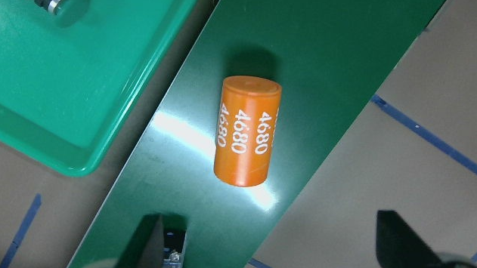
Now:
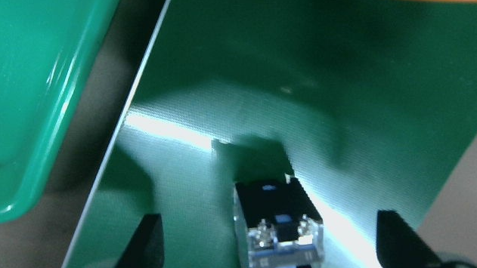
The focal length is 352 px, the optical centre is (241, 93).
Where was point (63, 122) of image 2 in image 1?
[115, 131]
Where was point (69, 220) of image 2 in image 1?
[109, 183]
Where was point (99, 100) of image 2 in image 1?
[135, 121]
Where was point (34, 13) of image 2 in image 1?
[110, 75]
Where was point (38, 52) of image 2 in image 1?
[108, 93]
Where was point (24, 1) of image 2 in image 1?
[106, 68]
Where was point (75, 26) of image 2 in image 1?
[129, 85]
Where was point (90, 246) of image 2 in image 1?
[119, 192]
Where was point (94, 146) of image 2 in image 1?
[128, 145]
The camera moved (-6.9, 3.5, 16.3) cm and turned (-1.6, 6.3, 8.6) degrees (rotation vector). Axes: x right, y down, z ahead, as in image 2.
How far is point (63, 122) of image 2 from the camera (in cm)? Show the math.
Match in image 1: (115, 131)
Lens distortion: small
Corrected for the turn = (115, 131) rotated by (1.6, -6.3, -8.6) degrees = (77, 145)
Parallax in y = 145 - 122 = 23 px
Pixels from centre = 145 - 93 = 52 px
Depth = (focal length * move down - pixels from centre * move ahead) / parallax = (352 * 3.5 - 52 * 16.3) / 23 = (1232 - 847.6) / 23 = 384.4 / 23 = 16.7 cm
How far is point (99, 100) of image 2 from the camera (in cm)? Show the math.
Match in image 1: (135, 121)
Lens distortion: small
Corrected for the turn = (135, 121) rotated by (1.6, -6.3, -8.6) degrees = (97, 131)
Parallax in y = 131 - 100 = 31 px
Pixels from centre = 131 - 93 = 38 px
Depth = (focal length * move down - pixels from centre * move ahead) / parallax = (352 * 3.5 - 38 * 16.3) / 31 = (1232 - 619.4) / 31 = 612.6 / 31 = 19.8 cm
